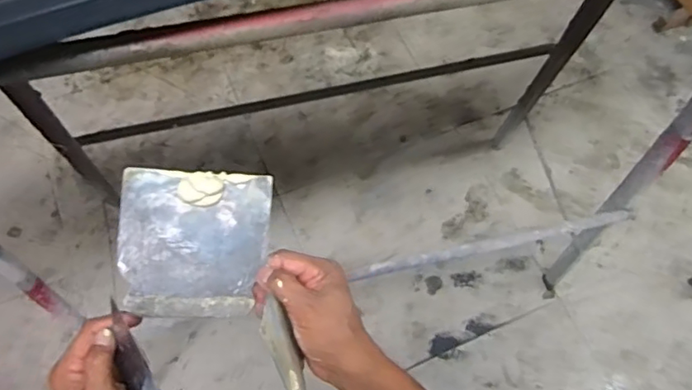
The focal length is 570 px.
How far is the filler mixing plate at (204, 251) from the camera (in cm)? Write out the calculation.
Edge pixels: (117, 241), (268, 241)
Physical size ≈ 12.2 cm
Apparent size = 268 − 117 = 151 px
Distance from the camera = focal length × physical size / apparent size = 570 × 12.2 / 151 = 46.1 cm
